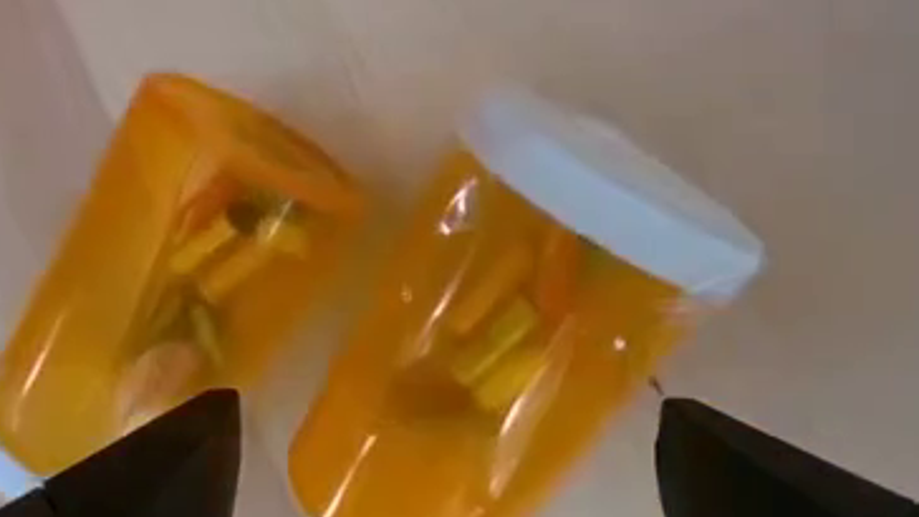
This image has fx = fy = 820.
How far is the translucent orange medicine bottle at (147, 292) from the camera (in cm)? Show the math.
True size ≈ 4.0 cm
Edges: (61, 246), (268, 356)
Size in the image = sqrt((268 - 61)^2 + (356 - 246)^2) = 234 px
Depth = focal length * true size / size in the image = 820 * 4.0 / 234 = 14.0 cm
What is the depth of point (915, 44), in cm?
12.5
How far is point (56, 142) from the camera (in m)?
0.174
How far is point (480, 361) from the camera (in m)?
0.113
